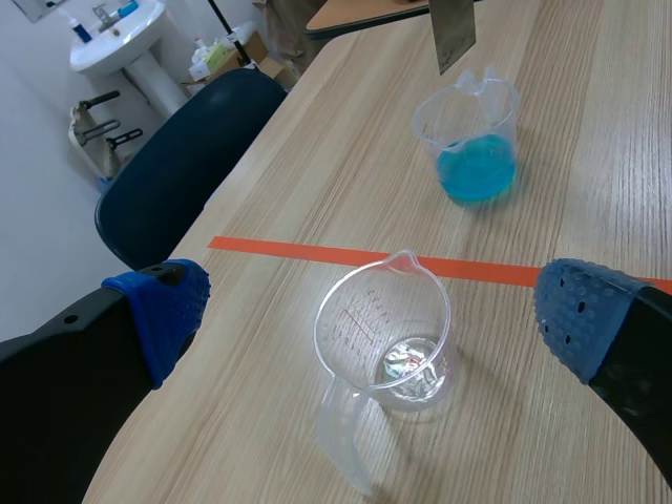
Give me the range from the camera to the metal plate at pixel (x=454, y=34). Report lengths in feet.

1.0 feet.

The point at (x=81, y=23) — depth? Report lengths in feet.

7.1 feet.

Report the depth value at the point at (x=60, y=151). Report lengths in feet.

6.1 feet.

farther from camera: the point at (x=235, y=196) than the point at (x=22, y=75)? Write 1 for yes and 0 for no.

0

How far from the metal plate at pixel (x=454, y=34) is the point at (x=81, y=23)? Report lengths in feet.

8.5 feet.

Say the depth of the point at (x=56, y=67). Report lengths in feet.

7.0 feet.

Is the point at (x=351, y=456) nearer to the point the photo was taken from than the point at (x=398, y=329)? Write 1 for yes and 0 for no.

1

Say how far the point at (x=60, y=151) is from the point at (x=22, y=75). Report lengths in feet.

1.8 feet.

